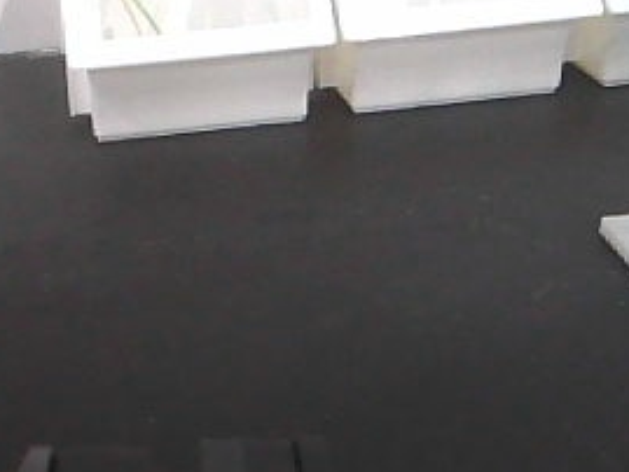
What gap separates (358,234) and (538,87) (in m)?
0.226

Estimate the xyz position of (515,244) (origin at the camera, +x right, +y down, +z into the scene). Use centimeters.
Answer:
(9.4, 0.4, 56.4)

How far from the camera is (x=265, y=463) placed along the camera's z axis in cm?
10.6

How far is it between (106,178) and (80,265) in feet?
0.341

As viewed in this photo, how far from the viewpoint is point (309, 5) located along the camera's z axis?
68.0 cm

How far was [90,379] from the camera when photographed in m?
0.458

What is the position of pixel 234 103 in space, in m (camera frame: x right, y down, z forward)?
(-0.048, -0.080, 0.695)

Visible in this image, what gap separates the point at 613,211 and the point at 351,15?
190 mm

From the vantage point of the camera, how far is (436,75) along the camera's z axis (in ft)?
2.361

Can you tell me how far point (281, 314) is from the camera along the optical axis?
50.5 cm

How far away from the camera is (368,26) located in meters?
0.677

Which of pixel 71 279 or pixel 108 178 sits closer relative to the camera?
pixel 71 279

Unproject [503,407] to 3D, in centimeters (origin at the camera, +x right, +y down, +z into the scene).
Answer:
(7.0, 6.4, 44.4)

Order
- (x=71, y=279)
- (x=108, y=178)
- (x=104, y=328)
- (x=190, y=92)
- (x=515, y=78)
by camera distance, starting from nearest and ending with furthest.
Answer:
(x=104, y=328) < (x=71, y=279) < (x=108, y=178) < (x=190, y=92) < (x=515, y=78)

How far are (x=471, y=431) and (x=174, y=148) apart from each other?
0.308m

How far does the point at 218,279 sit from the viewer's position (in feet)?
1.751

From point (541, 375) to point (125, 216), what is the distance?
9.29 inches

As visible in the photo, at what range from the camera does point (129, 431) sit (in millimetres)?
427

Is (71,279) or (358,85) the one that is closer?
(71,279)

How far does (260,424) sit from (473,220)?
198 mm

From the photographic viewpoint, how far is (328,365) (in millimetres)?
469

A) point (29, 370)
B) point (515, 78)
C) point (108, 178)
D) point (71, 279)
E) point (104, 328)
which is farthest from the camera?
point (515, 78)
